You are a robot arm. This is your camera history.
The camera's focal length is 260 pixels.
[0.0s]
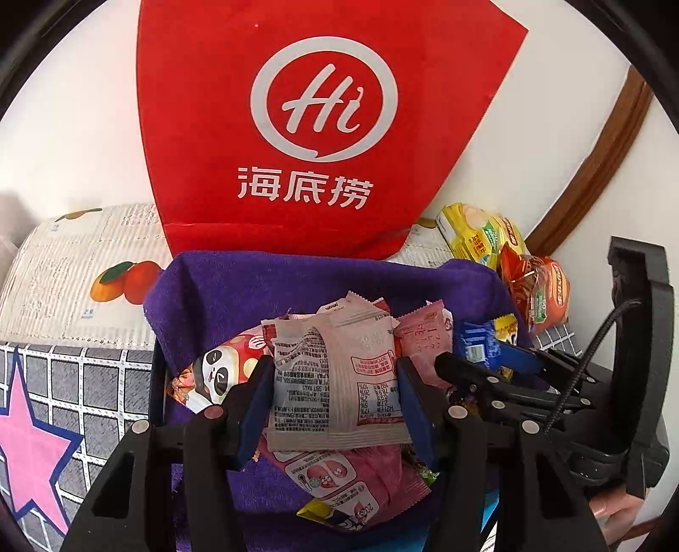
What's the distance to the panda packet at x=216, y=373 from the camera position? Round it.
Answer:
roughly 5 in
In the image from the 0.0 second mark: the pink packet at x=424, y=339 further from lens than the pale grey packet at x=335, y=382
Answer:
yep
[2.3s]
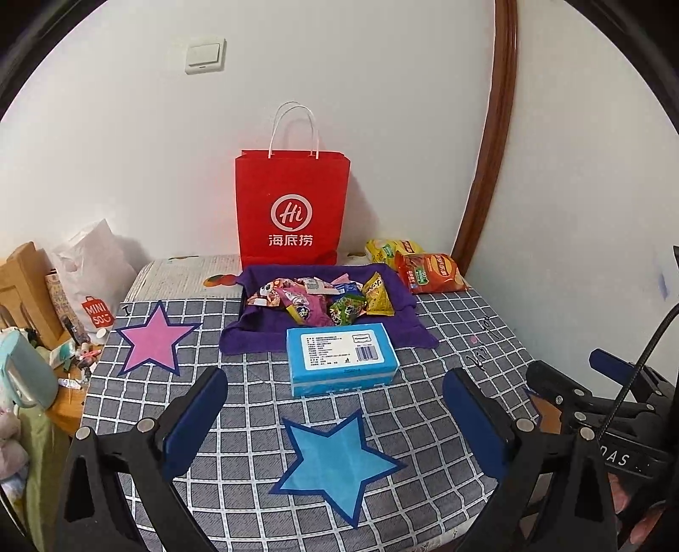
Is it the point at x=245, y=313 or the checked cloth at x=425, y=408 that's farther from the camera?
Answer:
the point at x=245, y=313
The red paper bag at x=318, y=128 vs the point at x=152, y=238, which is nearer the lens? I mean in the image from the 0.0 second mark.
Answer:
the red paper bag at x=318, y=128
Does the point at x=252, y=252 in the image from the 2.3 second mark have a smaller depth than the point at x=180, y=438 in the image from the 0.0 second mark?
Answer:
nope
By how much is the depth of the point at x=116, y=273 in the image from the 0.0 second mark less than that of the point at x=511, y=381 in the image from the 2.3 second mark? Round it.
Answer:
9 in
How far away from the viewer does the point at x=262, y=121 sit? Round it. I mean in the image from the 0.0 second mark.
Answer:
roughly 5 in
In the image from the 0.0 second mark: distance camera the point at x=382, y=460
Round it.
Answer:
roughly 4 in
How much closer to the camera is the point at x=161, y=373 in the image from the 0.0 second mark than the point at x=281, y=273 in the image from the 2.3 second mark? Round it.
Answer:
17 in
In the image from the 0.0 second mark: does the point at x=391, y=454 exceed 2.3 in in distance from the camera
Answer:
yep
